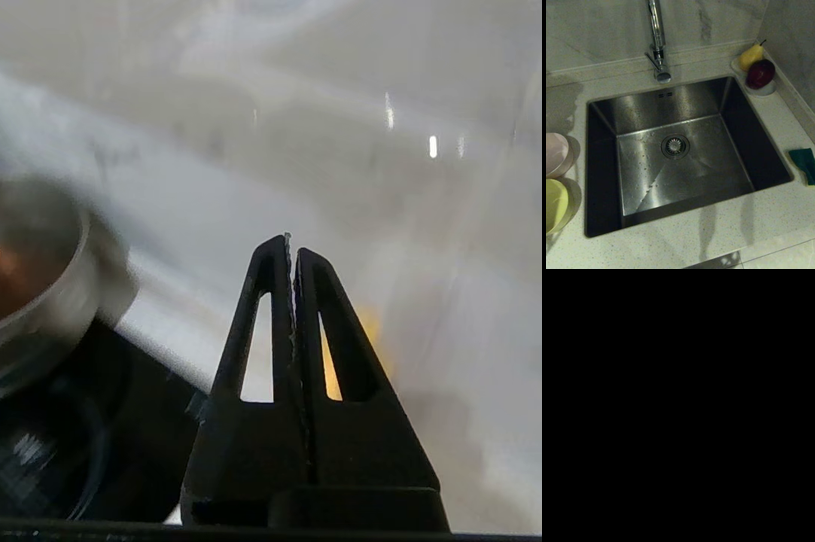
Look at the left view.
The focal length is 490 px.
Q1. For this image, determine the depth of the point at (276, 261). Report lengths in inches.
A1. 4.7 inches

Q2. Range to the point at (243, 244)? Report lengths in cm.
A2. 44.9 centimetres

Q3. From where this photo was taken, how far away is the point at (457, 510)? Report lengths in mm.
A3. 404 millimetres

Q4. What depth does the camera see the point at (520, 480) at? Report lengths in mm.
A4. 404 millimetres

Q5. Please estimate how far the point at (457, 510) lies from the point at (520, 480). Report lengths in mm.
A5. 56 millimetres

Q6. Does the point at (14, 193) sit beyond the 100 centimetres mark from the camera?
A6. no

